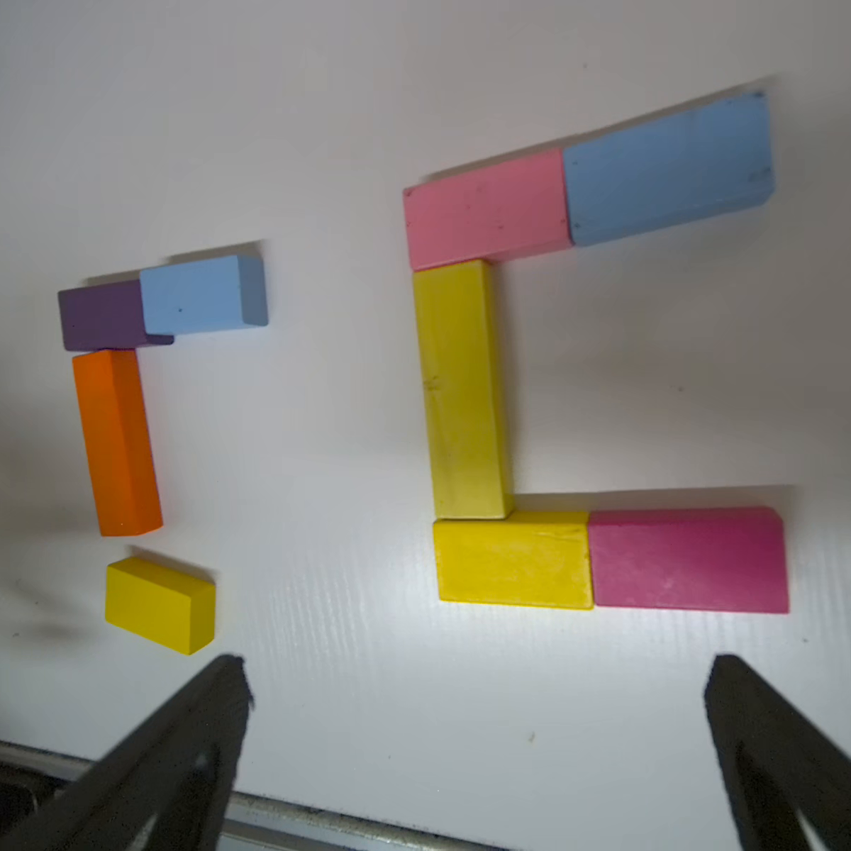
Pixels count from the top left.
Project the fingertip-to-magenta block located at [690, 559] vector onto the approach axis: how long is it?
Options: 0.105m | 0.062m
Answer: 0.062m
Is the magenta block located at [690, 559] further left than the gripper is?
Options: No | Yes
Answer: No
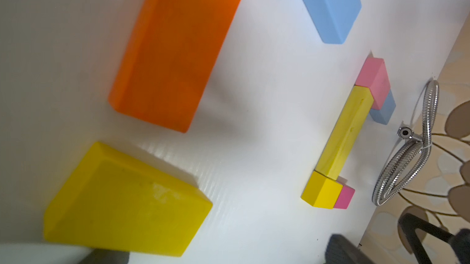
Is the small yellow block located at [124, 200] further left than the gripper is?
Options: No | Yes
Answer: Yes
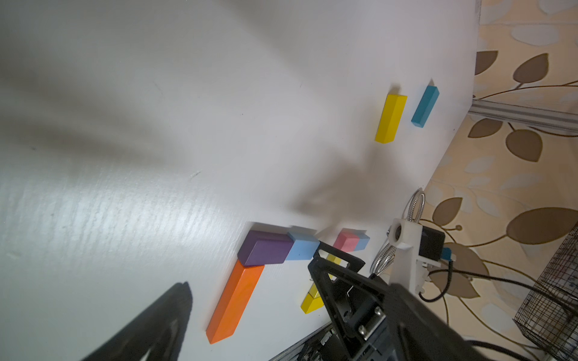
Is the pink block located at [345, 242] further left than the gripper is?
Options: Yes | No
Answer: No
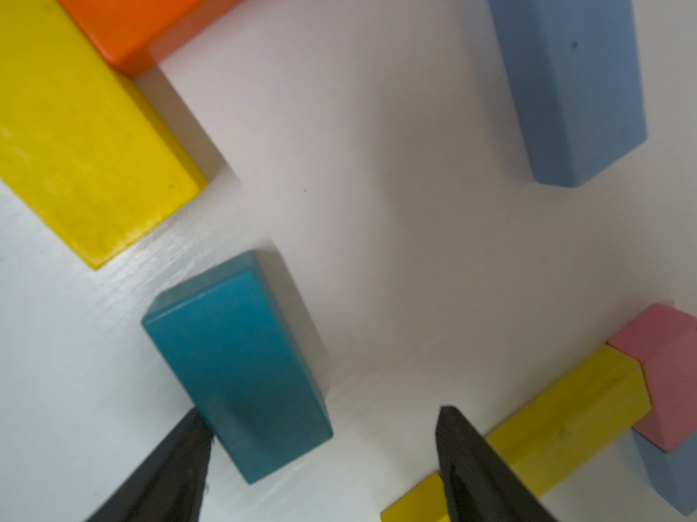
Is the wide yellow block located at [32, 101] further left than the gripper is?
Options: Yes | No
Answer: Yes
